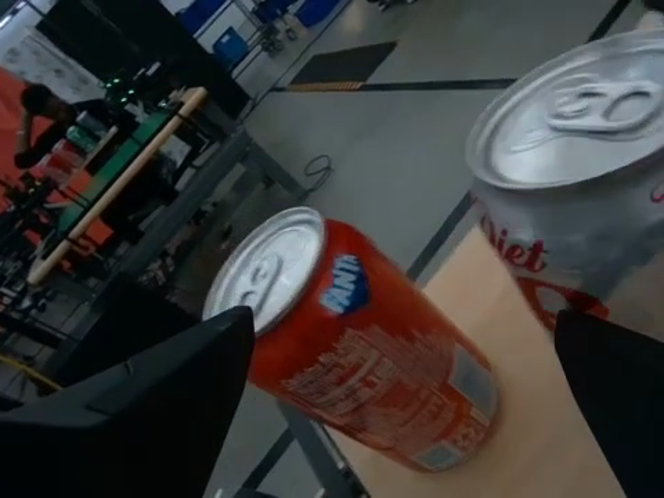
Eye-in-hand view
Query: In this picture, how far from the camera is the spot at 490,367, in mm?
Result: 200
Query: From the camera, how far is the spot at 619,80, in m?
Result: 0.093
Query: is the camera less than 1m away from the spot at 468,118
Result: No.
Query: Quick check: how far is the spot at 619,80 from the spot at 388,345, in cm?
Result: 9.6
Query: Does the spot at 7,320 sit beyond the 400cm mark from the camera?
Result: No.
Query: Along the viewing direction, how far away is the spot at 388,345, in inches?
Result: 5.7
